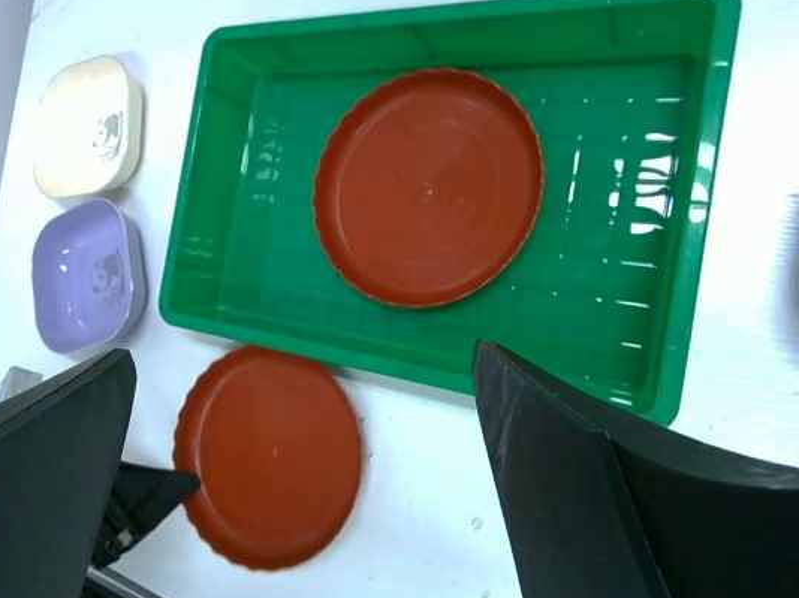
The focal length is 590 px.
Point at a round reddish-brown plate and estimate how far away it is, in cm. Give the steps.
Position in the image: (428, 184)
Endpoints: (428, 71), (428, 305)
Size in the image = 305 - 71 = 234 px
Real size ≈ 17.3 cm
Depth = focal length * real size / size in the image = 590 * 17.3 / 234 = 43.6 cm
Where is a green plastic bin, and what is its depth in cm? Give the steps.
Position in the image: (617, 72)
Endpoints: (415, 380), (475, 3)
Size in the image = sqrt((475 - 415)^2 + (380 - 3)^2) = 382 px
Real size ≈ 24.3 cm
Depth = focal length * real size / size in the image = 590 * 24.3 / 382 = 37.5 cm
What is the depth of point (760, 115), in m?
0.343
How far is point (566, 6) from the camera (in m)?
0.348
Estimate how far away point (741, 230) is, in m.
0.342
